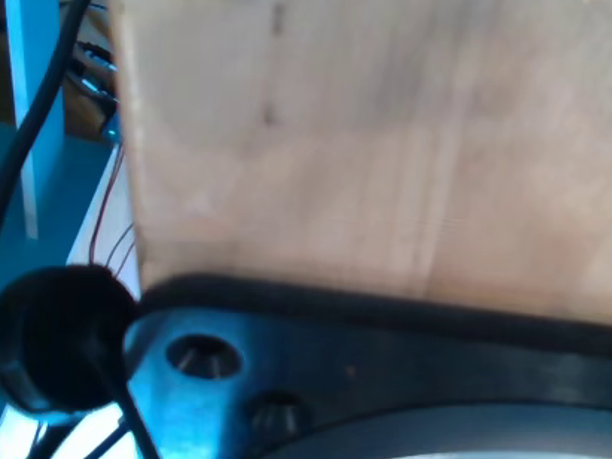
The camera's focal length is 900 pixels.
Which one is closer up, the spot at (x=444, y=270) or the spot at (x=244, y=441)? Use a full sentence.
Depth-wise, of the spot at (x=444, y=270) and the spot at (x=244, y=441), the nearer is the spot at (x=444, y=270).
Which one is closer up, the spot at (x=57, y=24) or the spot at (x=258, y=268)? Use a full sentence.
Depth-wise, of the spot at (x=57, y=24) and the spot at (x=258, y=268), the nearer is the spot at (x=258, y=268).
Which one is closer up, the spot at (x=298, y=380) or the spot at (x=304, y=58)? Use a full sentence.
Depth-wise, of the spot at (x=298, y=380) and the spot at (x=304, y=58), the nearer is the spot at (x=304, y=58).
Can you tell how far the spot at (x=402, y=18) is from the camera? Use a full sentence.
Looking through the camera, the spot at (x=402, y=18) is about 10.1 cm away.
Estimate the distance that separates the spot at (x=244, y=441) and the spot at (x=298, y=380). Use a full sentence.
The vector from the spot at (x=244, y=441) to the spot at (x=298, y=380) has a length of 1.9 cm.
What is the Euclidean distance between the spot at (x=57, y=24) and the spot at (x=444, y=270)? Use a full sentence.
The Euclidean distance from the spot at (x=57, y=24) to the spot at (x=444, y=270) measures 90.7 cm.
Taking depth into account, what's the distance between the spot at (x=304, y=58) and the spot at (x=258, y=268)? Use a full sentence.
The Euclidean distance from the spot at (x=304, y=58) to the spot at (x=258, y=268) measures 3.9 cm.
